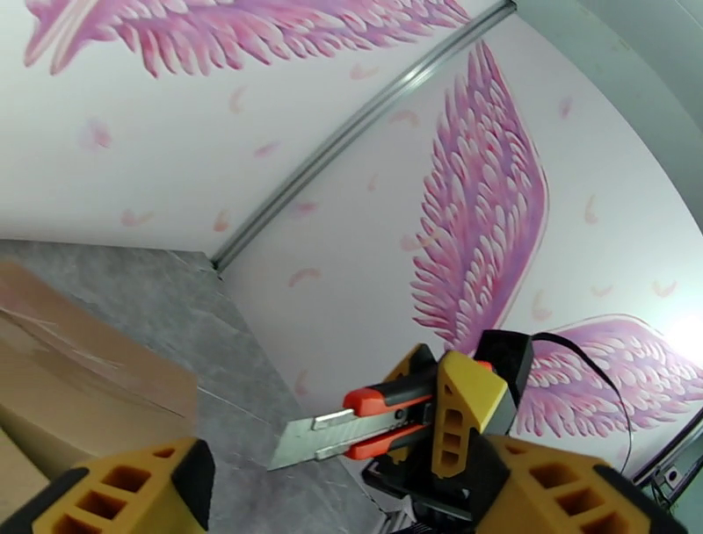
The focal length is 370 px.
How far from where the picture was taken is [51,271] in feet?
1.36

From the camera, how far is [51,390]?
196 mm

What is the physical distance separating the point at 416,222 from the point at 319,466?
20.23 inches

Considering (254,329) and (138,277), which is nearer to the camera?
(138,277)

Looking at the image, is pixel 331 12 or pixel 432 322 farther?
pixel 432 322

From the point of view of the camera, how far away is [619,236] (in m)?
0.58

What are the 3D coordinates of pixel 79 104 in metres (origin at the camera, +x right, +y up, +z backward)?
(-0.321, 0.208, -0.318)

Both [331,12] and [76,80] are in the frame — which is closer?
[76,80]

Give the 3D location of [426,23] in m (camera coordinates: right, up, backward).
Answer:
(0.166, 0.500, -0.589)

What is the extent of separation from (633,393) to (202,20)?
3.280 ft

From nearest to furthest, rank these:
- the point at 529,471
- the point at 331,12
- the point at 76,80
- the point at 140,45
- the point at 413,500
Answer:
the point at 529,471 → the point at 413,500 → the point at 76,80 → the point at 140,45 → the point at 331,12

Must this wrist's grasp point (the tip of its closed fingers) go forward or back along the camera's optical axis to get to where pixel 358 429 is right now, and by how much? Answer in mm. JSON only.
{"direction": "forward", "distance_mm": 45}

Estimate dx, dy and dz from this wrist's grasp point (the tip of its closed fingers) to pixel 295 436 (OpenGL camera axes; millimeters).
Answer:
(-18, -6, -25)

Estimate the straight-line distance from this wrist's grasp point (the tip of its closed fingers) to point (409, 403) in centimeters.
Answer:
6.7

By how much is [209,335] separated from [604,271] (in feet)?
2.56

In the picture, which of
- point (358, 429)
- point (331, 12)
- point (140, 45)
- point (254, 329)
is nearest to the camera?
point (358, 429)

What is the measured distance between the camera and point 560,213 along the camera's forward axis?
629 mm

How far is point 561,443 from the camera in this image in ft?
1.99

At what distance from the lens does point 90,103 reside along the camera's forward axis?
330mm

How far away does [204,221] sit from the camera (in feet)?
2.37

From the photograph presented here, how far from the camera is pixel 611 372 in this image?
583 mm

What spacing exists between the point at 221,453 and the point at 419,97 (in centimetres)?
77.2

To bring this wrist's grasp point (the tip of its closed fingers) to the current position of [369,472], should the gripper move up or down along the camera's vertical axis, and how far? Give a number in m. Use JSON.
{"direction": "down", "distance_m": 0.082}

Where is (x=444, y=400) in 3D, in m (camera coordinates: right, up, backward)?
(0.047, -0.059, -0.162)

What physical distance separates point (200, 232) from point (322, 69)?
416mm

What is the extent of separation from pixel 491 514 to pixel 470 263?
2.175 ft

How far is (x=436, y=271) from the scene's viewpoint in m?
0.72
